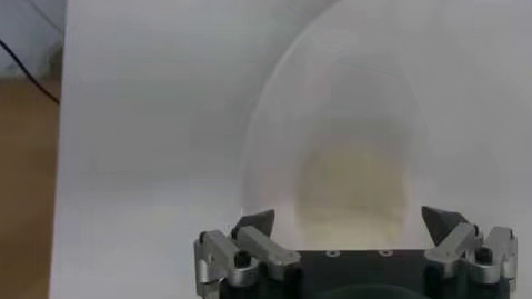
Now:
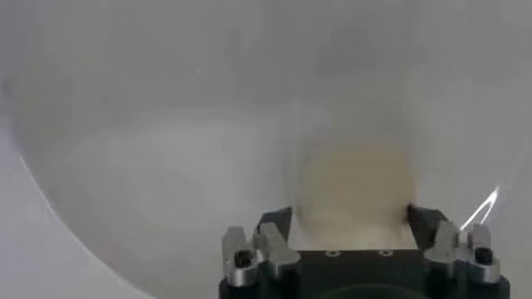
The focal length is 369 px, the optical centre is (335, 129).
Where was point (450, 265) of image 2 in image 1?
on the gripper
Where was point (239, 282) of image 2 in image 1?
on the gripper
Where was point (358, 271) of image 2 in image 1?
on the gripper
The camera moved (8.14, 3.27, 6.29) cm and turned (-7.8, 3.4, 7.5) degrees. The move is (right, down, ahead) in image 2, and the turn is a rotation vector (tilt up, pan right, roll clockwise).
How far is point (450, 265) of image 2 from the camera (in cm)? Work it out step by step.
Same point in image 1: it moves with the camera, so can't triangulate
Estimated depth ≈ 15.3 cm
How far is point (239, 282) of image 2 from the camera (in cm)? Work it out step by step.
Same point in image 1: it moves with the camera, so can't triangulate
Estimated depth ≈ 14.3 cm
